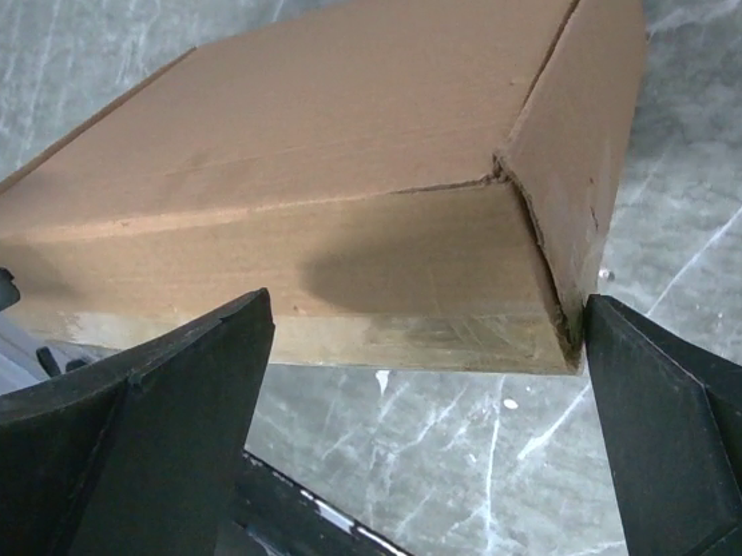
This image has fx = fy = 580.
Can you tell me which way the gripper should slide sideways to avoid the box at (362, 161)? Right.
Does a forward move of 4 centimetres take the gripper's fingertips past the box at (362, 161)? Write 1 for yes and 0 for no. 1
